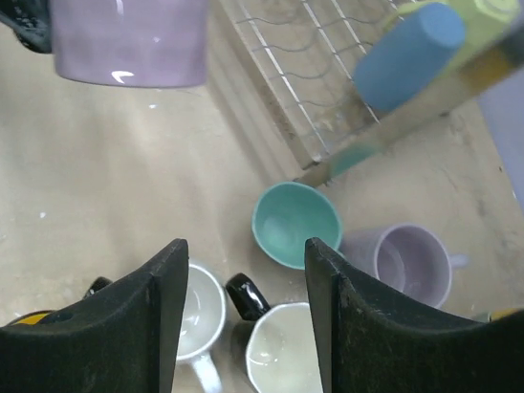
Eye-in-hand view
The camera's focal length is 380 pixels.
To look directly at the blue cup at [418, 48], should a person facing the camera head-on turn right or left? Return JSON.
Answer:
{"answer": "left"}
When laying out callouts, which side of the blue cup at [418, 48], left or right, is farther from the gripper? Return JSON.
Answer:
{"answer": "right"}
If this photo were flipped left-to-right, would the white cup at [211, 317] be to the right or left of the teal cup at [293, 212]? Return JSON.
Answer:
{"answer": "right"}
